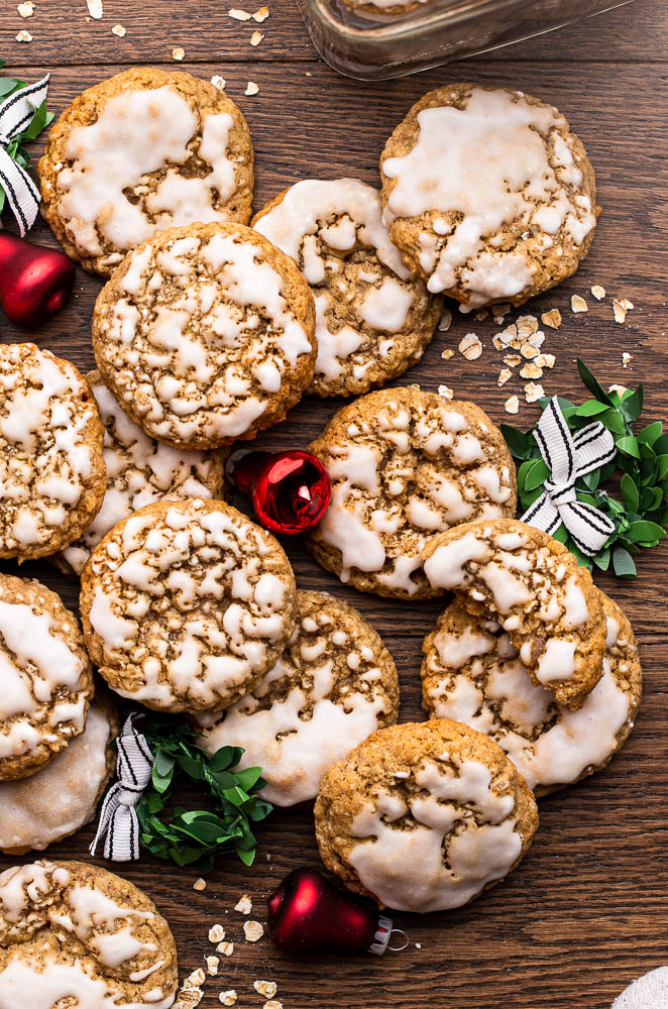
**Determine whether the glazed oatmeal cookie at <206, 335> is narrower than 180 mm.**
yes

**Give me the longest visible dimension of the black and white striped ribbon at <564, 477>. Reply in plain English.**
About 59 mm, I think.

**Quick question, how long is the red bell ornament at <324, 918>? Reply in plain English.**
Roughly 51 mm.

